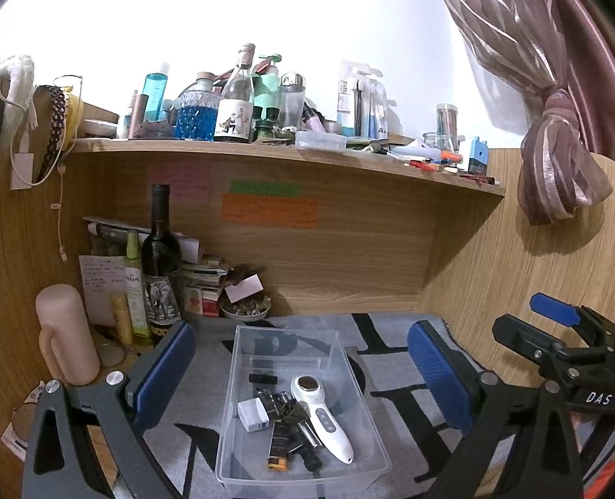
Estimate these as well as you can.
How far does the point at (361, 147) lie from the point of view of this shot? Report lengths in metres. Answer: I'd say 0.361 metres.
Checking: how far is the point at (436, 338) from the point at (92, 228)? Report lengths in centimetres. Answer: About 50.9 centimetres, straight-line.
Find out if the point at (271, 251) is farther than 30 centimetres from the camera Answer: yep
